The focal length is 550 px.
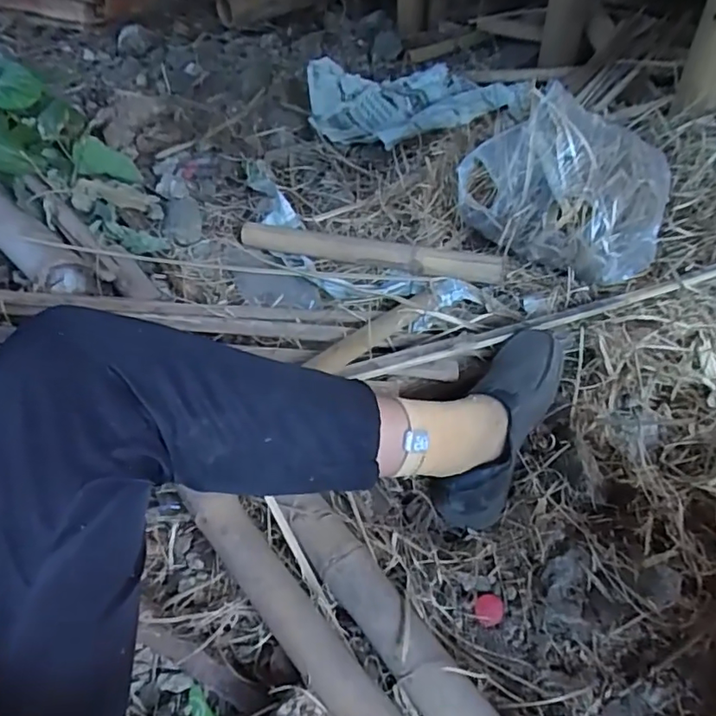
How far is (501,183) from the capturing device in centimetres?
81.4

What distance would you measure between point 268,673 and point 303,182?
915 millimetres

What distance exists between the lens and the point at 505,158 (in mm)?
789

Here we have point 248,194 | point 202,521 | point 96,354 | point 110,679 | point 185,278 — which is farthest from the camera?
point 248,194

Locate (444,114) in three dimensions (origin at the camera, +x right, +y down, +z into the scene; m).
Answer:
(0.181, -0.507, 1.136)

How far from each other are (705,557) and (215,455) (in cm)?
52.4

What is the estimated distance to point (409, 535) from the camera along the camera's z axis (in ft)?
2.00

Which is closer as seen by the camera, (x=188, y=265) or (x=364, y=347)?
(x=364, y=347)

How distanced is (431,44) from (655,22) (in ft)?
1.85

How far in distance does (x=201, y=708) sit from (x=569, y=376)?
57.8 cm

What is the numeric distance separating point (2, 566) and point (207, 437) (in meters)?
0.16

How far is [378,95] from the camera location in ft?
4.11

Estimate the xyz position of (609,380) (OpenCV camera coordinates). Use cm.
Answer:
(32.9, 3.0, 71.5)

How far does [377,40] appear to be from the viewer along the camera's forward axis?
5.414 ft

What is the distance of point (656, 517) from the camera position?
0.61 m

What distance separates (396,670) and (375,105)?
1.16 metres

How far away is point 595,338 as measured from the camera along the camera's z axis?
2.375ft

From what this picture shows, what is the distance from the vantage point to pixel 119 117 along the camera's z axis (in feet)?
4.06

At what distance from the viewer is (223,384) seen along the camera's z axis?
17.97 inches

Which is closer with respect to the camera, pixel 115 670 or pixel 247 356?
pixel 115 670

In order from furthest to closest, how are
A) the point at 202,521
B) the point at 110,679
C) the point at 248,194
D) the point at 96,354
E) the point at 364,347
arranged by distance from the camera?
1. the point at 248,194
2. the point at 364,347
3. the point at 202,521
4. the point at 96,354
5. the point at 110,679

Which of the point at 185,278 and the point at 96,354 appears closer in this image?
the point at 96,354

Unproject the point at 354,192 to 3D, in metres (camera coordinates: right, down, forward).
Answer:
(-0.007, -0.319, 1.051)
